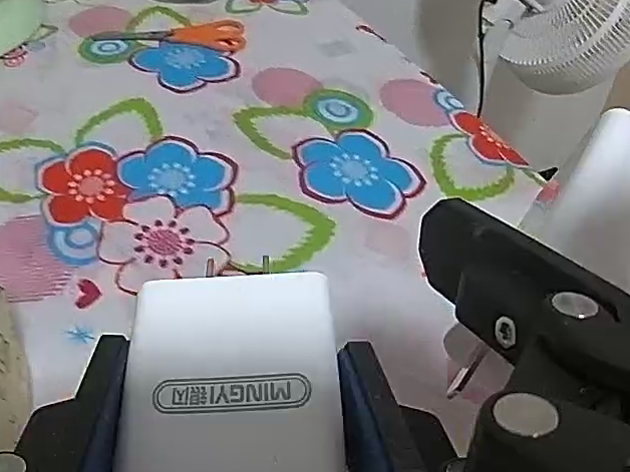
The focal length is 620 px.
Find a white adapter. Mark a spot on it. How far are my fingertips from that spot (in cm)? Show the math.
Where the fingertips would meet: at (228, 355), depth ≈ 13.1 cm
White adapter: at (231, 441), depth ≈ 9.4 cm
Forward = object depth − fingertip depth = 9.4 − 13.1 = -3.7 cm
Right of the fingertips ≈ 0.1 cm
Down from the fingertips ≈ 0.5 cm
Distance = √(forward² + right² + down²) = √((-3.7)² + 0.1² + 0.5²) = 3.7 cm
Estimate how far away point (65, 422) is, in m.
0.088
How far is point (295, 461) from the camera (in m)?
0.091
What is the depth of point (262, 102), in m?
0.436
